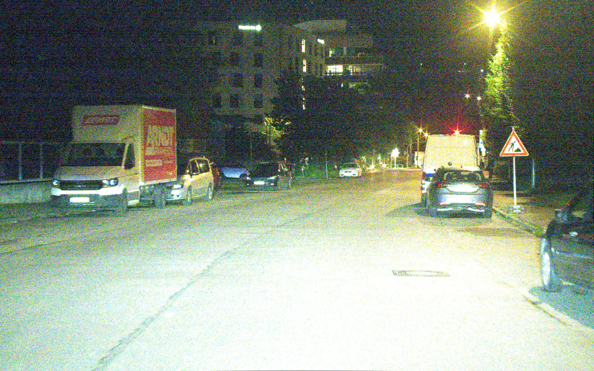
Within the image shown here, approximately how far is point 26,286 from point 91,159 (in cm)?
1841

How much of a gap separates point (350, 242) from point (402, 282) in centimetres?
624

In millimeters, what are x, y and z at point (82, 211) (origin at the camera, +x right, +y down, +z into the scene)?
(-6343, 891, 31665)

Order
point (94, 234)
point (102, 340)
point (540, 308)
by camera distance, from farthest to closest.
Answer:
point (94, 234) > point (540, 308) > point (102, 340)

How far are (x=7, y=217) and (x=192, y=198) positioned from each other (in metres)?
11.0

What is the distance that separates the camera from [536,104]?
128 ft

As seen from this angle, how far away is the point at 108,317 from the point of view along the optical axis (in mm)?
10712

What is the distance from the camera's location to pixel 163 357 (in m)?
8.49

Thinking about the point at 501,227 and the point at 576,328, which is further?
the point at 501,227

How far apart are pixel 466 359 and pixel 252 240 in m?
12.5

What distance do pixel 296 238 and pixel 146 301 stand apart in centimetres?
951

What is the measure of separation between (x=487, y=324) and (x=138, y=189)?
20.8 metres

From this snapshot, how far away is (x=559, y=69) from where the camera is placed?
1485 inches

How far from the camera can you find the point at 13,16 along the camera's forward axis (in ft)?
130

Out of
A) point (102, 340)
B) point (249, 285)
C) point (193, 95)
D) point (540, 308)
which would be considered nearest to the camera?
point (102, 340)

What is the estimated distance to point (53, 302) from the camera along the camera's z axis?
1187cm

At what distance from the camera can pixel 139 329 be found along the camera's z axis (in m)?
10.00

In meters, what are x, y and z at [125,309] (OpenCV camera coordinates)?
(-1.83, 1.36, 11.42)

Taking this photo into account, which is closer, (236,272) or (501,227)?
(236,272)

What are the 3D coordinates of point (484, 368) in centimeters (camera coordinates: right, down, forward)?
(146, 143, 817)

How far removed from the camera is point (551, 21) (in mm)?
38079

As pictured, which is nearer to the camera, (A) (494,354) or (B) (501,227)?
(A) (494,354)

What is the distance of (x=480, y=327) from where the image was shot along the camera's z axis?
10212mm
